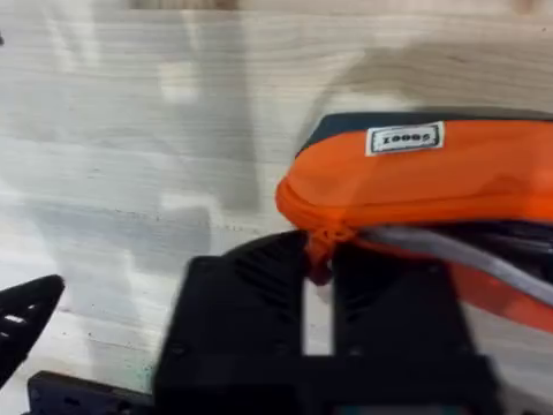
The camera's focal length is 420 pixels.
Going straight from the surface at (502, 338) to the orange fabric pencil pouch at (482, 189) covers 125mm.
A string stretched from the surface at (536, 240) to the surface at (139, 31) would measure 265mm.
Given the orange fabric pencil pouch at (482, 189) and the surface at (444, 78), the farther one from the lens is the surface at (444, 78).
